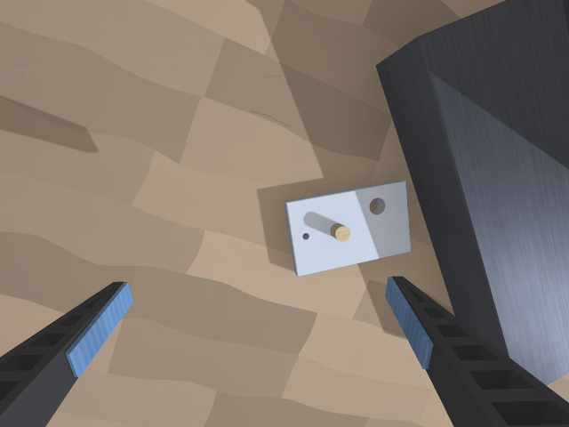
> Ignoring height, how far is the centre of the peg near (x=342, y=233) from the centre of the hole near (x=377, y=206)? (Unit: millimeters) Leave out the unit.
29
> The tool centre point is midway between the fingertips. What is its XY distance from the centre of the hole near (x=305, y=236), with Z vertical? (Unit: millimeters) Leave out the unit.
34
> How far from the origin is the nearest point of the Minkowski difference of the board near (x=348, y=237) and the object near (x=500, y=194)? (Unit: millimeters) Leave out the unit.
8
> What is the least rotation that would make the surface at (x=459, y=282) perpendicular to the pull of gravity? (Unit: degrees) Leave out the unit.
90
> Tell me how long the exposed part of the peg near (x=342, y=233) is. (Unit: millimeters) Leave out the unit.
9
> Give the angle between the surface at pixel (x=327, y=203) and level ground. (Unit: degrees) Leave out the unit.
0
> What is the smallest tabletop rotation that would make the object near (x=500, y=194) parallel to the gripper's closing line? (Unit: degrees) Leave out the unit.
68
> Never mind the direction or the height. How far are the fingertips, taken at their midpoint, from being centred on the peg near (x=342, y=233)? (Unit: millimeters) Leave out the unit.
53
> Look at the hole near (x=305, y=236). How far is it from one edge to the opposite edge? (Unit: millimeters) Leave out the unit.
4
